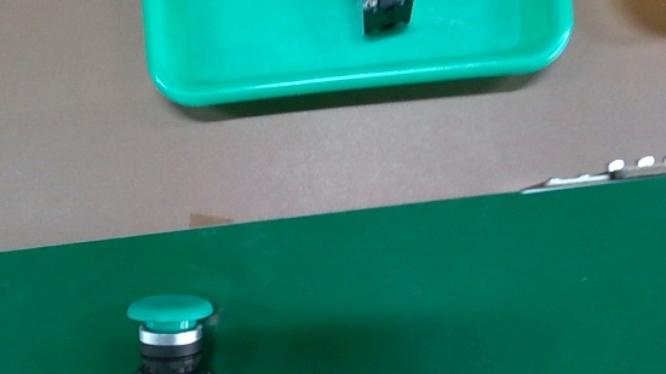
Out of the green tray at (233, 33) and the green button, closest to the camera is the green button.
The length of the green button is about 40 mm.
